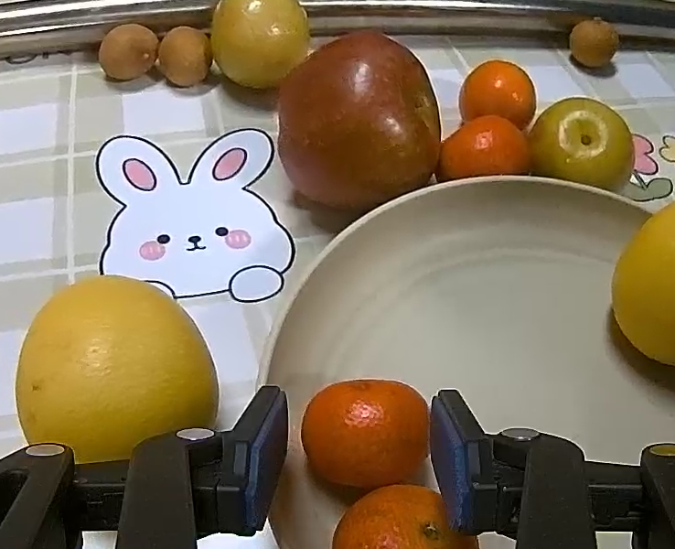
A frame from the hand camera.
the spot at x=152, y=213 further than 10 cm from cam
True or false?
True.

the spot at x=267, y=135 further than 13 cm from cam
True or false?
True.

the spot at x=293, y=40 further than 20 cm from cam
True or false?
True.

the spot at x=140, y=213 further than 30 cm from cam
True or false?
False.

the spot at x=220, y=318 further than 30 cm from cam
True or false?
False.

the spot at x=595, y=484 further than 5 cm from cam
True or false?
True.

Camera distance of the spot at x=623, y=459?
20.6 cm.

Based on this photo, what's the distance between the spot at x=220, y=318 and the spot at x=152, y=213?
5.6 cm.

